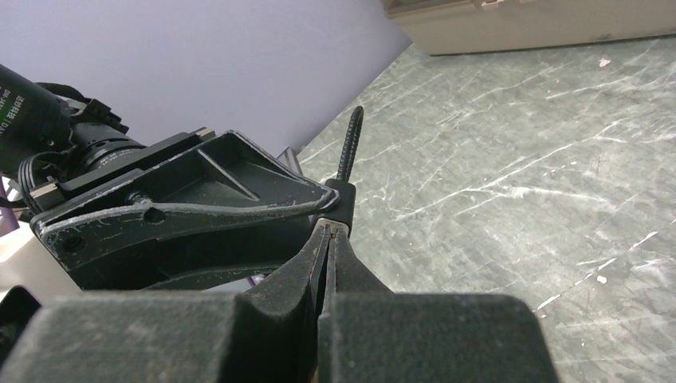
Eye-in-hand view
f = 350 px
From the lens, the spot at 628,84 is about 0.376 meters away.
Measured from the camera, the spot at 554,305 is 0.327 meters away.
The camera is separated from the spot at 165,28 by 0.557 meters.
Looking at the spot at 123,171 and the spot at 597,227, the one further back is the spot at 597,227.
Measured from the camera, the spot at 73,78 is 0.559 meters away.
In the real scene, the spot at 554,305 and the spot at 123,171 are separated by 0.368 meters, point to point.
The distance between the lens and the spot at 73,269 is 0.158 meters.
Between the spot at 165,28 and the spot at 628,84, the distance is 0.647 meters.
